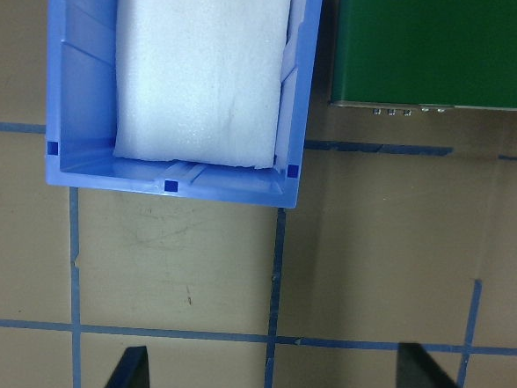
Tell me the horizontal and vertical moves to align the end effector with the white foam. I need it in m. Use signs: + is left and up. (0.053, 0.177)
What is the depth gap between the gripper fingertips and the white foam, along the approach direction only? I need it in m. 0.263
